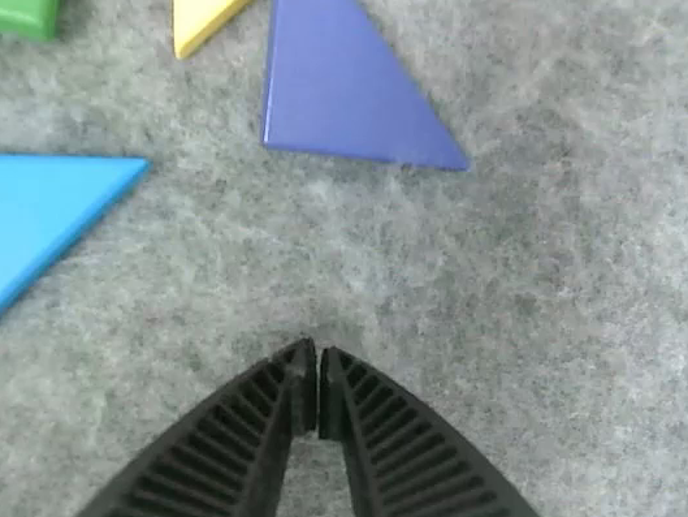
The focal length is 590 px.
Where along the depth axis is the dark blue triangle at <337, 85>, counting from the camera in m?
0.13
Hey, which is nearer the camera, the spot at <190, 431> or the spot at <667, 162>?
spot at <190, 431>
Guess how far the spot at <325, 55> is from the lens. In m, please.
0.12
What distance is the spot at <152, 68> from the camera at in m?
0.12
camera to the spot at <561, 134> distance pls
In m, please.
0.15
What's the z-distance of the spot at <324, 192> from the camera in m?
0.13
